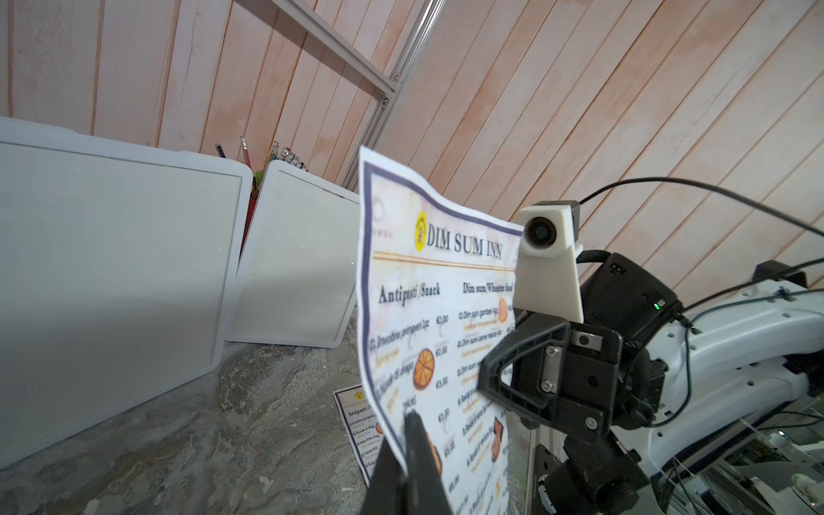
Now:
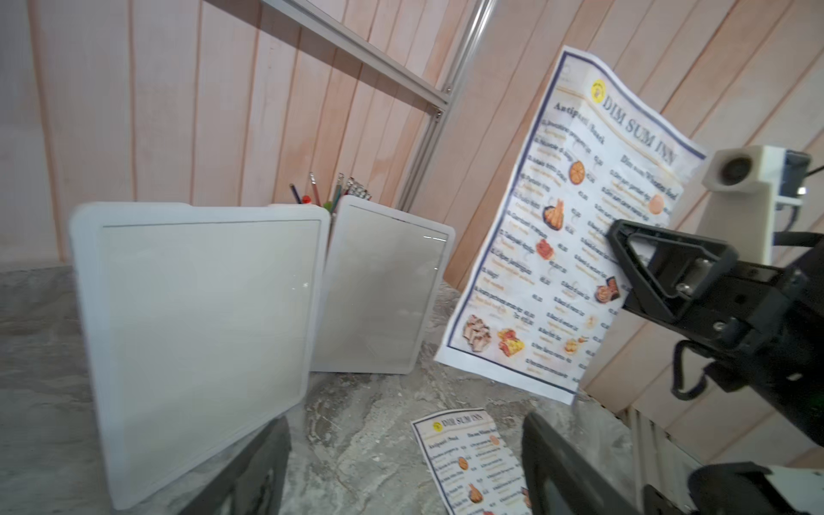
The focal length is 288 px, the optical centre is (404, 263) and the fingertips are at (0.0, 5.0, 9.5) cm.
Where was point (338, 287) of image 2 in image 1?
[263, 259]
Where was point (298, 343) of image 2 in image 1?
[212, 311]
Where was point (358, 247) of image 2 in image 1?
[286, 218]
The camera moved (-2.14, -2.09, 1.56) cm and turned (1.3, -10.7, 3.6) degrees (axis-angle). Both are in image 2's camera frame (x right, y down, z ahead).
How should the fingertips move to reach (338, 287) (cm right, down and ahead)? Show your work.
In image 1: (263, 259)
Lens distortion: small, but non-square pixels can throw off triangulation
Depth by eye ≈ 33.2 cm
Right of the camera ≈ -7.6 cm
Down from the camera ≈ 2.6 cm
Offset = (right, down, depth) - fingertips = (-7.6, 2.6, 33.2) - (0.0, 5.0, 9.5) = (-7.6, -2.4, 23.7) cm
Is that point where the fingertips would close? no
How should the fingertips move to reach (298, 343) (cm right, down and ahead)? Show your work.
In image 1: (212, 311)
Lens distortion: small, but non-square pixels can throw off triangulation
Depth by eye ≈ 30.4 cm
Right of the camera ≈ -11.1 cm
Down from the camera ≈ 7.9 cm
Offset = (right, down, depth) - fingertips = (-11.1, 7.9, 30.4) - (0.0, 5.0, 9.5) = (-11.1, 2.9, 20.9) cm
Is that point where the fingertips would close? no
